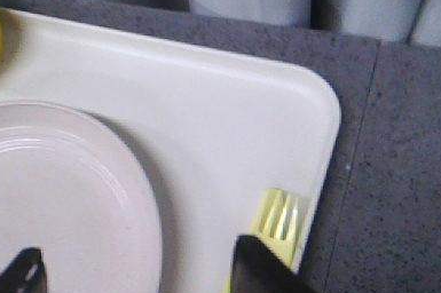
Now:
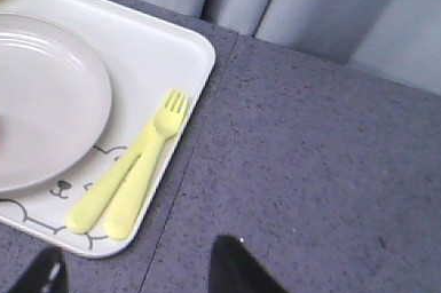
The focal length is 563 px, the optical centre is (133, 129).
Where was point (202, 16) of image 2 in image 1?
[312, 21]
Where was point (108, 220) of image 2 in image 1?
out of view
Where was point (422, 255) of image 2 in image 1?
out of view
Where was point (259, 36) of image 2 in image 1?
[420, 39]
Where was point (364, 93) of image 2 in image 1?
out of view
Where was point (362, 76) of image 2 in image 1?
out of view
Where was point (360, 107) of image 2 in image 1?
out of view
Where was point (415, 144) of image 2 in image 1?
out of view
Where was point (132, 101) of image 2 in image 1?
[205, 218]
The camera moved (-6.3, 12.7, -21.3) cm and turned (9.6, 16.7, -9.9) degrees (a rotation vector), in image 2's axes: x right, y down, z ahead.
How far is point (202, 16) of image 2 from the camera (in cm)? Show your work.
Same point in image 1: (312, 21)
Lens distortion: small
With the camera's turn undone = (312, 21) rotated by (-9.6, -16.7, 9.9) degrees = (148, 136)
Disparity in y = 136 - 16 = 120 px
Pixels from centre = 136 - 129 = 7 px
Depth = (focal length · move down - pixels from centre · move ahead) / disparity = (563 · 12.7 - 7 · (-21.3)) / 120 = (7150.1 - (-149.1)) / 120 = 7299.2 / 120 = 60.8 cm
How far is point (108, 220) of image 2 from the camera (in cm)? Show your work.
Same point in image 1: out of view, so can't triangulate
Estimated depth ≈ 43.3 cm
